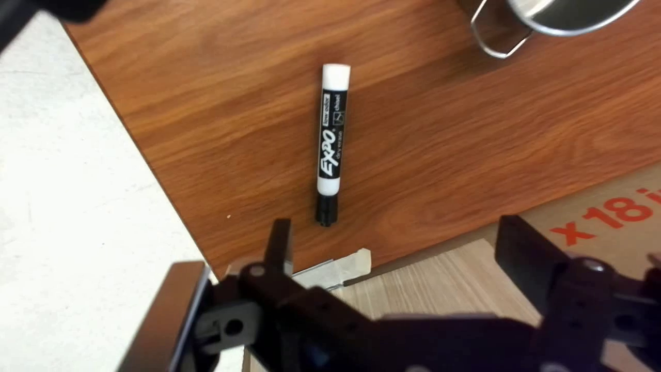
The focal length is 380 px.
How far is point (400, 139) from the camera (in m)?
0.283
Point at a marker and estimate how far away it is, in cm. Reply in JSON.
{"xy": [336, 73], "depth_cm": 24.7}
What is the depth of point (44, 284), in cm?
109.7
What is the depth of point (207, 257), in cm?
30.5
